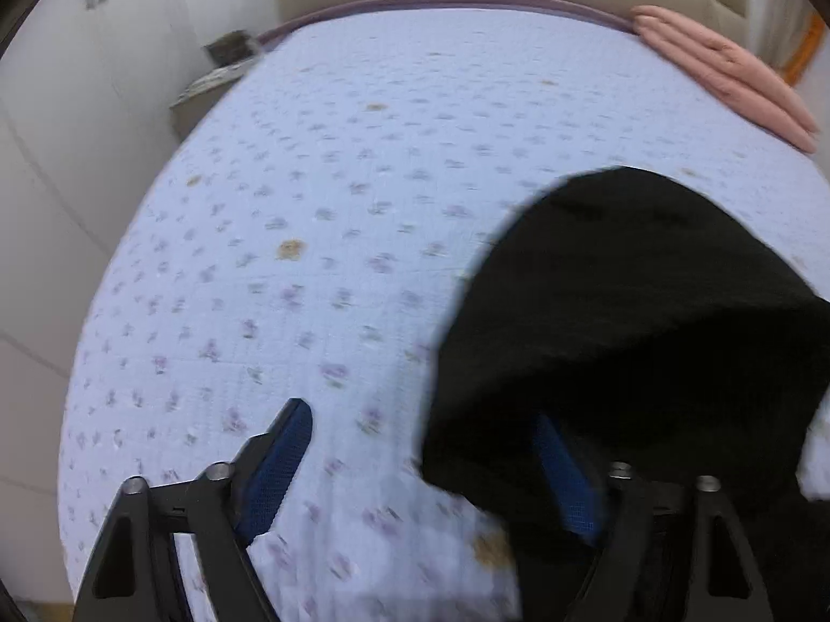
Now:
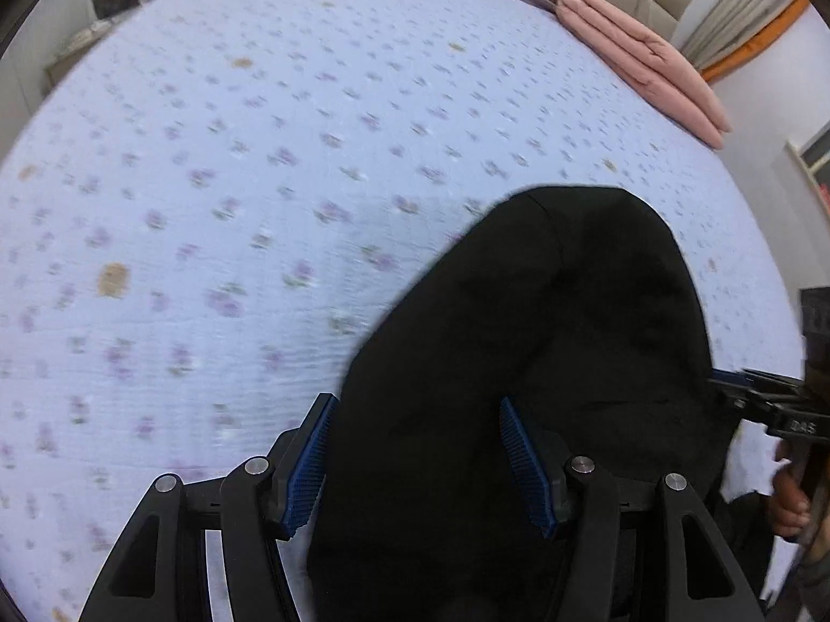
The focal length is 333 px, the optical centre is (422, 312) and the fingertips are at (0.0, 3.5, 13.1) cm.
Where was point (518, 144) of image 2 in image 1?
[603, 160]
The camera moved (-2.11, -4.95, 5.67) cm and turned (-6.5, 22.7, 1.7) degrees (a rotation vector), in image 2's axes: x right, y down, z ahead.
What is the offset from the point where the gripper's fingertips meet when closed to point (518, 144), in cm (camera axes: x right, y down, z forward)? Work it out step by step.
Same point in image 1: (603, 160)
Lens distortion: too large to triangulate
Depth ≈ 25.6 cm
Right of the camera ≈ 8.4 cm
Down from the camera ≈ -14.8 cm
From the fingertips = (right, down, depth) - fingertips = (8.4, -14.8, 25.6) - (0.0, 3.5, 13.1) = (8.4, -18.3, 12.5) cm
Between the fingers? no
